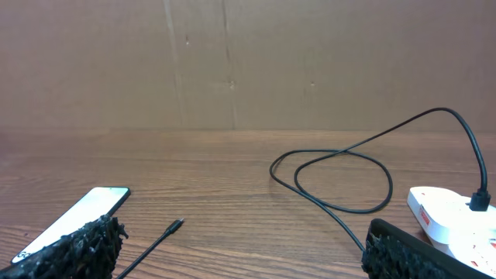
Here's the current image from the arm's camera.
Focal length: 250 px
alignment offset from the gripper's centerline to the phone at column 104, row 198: 23.7 cm left and 19.2 cm down.
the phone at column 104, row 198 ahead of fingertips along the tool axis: 26.2 cm.
